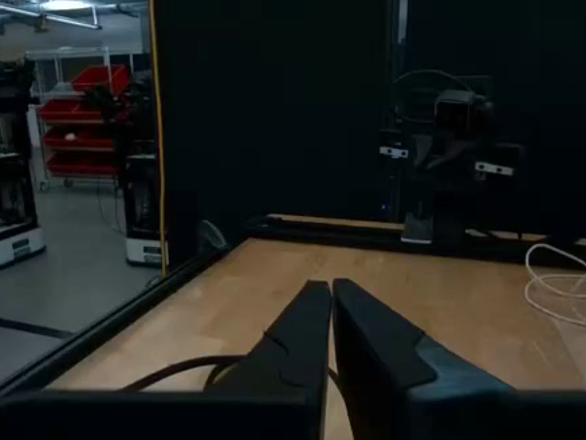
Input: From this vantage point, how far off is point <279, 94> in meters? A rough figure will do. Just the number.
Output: 1.4
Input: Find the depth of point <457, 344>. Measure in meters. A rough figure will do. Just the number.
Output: 0.5
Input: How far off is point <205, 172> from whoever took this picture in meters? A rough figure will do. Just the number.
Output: 1.5
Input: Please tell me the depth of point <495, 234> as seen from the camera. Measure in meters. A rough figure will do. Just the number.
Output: 0.9
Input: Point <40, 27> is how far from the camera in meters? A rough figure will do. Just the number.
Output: 4.8
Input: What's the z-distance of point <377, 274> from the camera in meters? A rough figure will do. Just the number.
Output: 0.7
